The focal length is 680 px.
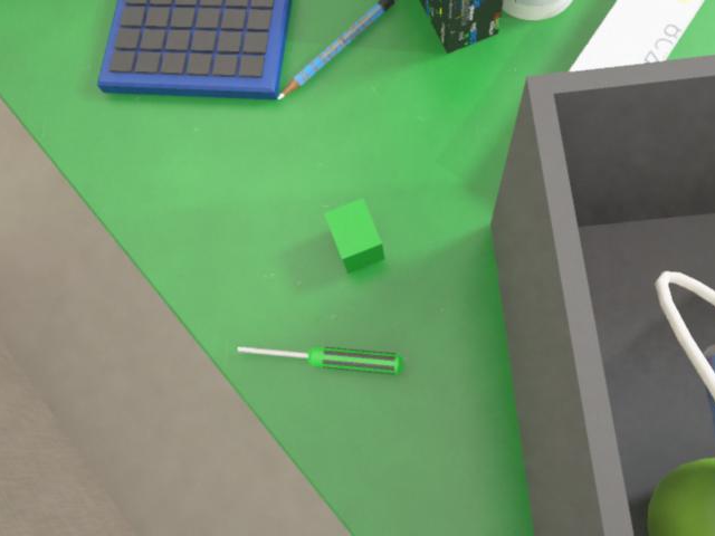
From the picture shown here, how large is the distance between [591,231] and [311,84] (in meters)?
0.218

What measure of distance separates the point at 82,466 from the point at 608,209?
0.968 meters

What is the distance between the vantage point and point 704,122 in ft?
1.009

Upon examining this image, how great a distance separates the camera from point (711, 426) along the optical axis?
1.272 feet

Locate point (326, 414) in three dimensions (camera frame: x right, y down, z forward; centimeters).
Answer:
(-1.9, 9.0, 41.4)

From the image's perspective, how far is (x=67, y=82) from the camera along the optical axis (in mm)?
505

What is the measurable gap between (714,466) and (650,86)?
0.188 meters

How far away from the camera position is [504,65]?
47.3 centimetres

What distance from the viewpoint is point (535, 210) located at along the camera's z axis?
28.7cm

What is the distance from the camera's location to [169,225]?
462 mm

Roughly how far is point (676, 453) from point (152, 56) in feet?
1.404

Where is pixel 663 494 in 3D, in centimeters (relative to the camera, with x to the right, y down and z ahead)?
(15.3, 11.3, 33.8)

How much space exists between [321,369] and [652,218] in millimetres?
229

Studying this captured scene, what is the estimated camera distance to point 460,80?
1.552 ft

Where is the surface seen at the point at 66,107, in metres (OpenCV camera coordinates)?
(-0.213, -0.117, 0.499)

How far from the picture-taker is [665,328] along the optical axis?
0.406 meters

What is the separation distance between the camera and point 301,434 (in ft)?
1.352
